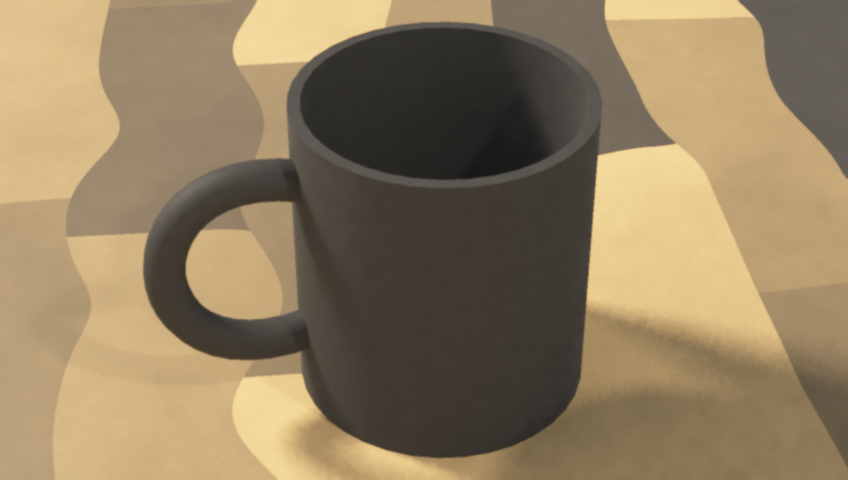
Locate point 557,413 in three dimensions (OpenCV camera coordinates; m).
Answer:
(0.033, 0.043, 0.397)

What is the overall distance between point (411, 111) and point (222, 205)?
6.8cm

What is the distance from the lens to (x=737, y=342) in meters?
0.422

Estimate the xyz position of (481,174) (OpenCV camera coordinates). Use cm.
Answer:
(1.5, -1.7, 41.9)

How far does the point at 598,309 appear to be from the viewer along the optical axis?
0.433m

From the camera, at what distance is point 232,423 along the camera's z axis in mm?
397

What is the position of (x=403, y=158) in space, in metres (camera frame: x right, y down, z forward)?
(-0.005, -0.021, 0.417)

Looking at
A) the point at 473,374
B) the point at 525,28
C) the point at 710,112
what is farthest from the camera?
the point at 525,28

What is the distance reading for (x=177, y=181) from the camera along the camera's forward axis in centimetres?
48.1

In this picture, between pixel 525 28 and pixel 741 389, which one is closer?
pixel 741 389

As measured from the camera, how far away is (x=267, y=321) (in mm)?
391

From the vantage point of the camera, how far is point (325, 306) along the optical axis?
37.6 cm

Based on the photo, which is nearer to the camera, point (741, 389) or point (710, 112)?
point (741, 389)

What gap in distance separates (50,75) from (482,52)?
7.50 inches

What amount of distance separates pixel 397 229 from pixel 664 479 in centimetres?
9.2

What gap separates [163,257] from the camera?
0.364 meters

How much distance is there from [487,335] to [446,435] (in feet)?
0.102

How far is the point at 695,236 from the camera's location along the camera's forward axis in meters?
0.459

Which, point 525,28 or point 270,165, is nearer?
point 270,165

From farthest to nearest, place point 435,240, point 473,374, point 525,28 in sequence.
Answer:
point 525,28 → point 473,374 → point 435,240

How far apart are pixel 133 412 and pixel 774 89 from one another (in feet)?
0.791

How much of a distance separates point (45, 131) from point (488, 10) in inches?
6.33

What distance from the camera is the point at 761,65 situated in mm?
536
